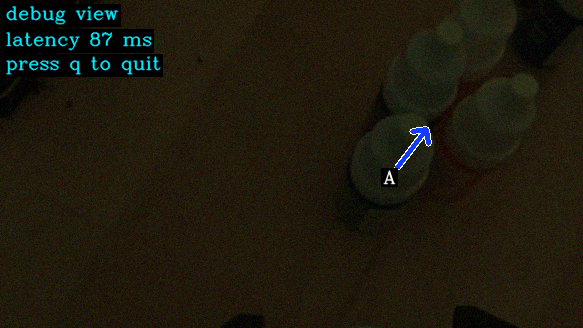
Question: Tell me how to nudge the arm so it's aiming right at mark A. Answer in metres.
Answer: right by 0.012m, then up by 0.041m

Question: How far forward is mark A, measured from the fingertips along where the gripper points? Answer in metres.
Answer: approximately 0.007m

